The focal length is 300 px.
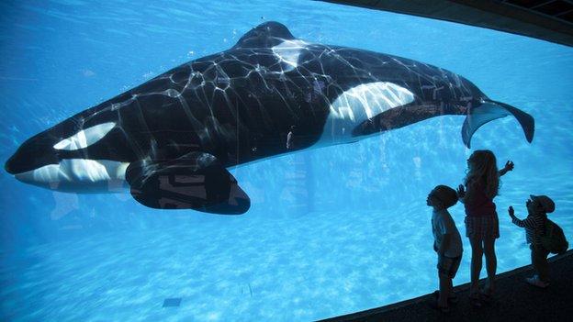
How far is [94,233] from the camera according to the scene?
26391 mm

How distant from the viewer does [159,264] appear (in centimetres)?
1335

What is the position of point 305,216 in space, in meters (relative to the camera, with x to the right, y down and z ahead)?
(1.22, 3.57, 19.62)

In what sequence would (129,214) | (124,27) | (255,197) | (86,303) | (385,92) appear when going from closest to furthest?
(385,92), (86,303), (255,197), (124,27), (129,214)

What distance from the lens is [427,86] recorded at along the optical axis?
5.92 meters

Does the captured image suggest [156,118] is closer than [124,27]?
Yes

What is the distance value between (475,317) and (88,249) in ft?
75.4

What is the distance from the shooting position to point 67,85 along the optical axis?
16875mm

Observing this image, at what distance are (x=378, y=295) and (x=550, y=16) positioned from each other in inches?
269

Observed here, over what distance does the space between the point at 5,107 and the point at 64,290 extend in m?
7.65

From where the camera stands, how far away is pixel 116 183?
15.5 ft

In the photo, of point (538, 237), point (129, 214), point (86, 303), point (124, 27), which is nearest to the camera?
point (538, 237)

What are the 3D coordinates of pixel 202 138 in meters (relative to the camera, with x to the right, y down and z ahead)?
(-1.25, -0.34, 4.52)

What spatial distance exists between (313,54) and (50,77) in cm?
1699

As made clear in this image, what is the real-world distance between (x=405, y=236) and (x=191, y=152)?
35.7 ft

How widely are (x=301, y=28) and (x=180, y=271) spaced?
49.2ft

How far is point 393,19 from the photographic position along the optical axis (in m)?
24.1

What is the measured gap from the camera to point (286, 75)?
516 cm

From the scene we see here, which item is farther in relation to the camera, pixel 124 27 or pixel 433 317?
pixel 124 27

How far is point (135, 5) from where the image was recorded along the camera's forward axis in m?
14.8

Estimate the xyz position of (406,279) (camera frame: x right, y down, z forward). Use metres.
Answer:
(3.40, 3.36, 8.60)

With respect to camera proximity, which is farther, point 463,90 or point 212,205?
point 463,90

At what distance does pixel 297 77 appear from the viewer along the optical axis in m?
5.20
